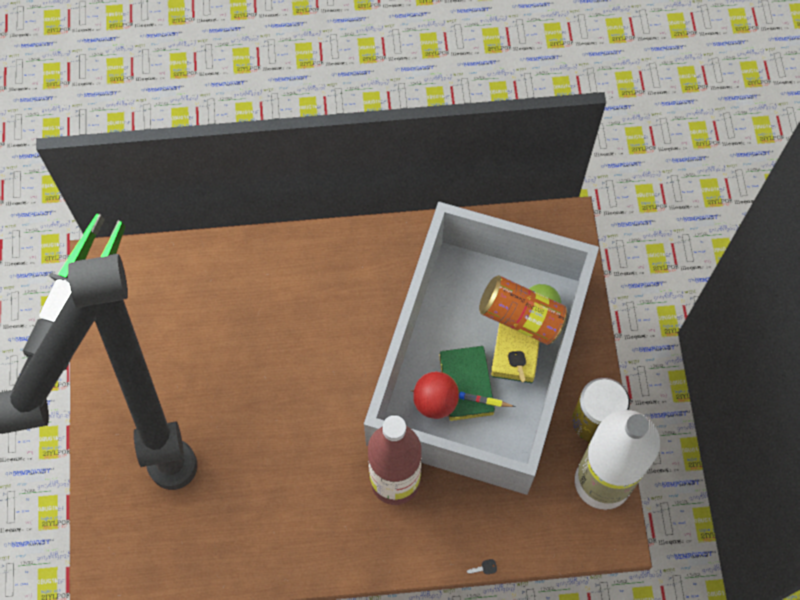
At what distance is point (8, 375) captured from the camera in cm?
286.4

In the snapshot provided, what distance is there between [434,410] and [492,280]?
21.7 cm

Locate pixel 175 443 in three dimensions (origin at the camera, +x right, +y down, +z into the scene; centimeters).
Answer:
(-32.2, 20.6, 184.7)

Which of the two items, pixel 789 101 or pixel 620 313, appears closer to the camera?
pixel 620 313

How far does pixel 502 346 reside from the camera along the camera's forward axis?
1994 mm

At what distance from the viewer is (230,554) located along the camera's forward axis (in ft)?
6.39

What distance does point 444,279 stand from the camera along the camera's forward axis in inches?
83.02

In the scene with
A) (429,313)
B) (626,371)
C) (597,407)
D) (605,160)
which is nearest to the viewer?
(597,407)

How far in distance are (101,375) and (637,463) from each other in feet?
2.82

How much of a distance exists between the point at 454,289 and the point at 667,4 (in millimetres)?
1452

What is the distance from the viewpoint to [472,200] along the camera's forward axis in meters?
2.31

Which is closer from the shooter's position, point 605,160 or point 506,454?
point 506,454

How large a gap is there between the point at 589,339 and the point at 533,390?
0.13m

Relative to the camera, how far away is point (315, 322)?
6.839ft

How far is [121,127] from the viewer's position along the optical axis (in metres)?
3.09

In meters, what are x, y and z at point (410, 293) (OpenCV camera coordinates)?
(0.016, -0.010, 1.973)

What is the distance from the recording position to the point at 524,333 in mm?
1965
